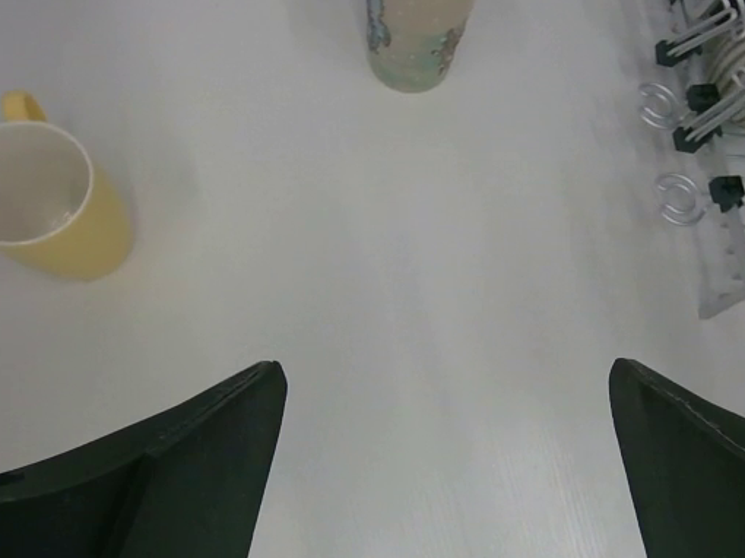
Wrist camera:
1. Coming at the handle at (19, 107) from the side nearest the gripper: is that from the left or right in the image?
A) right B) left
A
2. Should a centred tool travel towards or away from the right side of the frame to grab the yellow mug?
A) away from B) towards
A
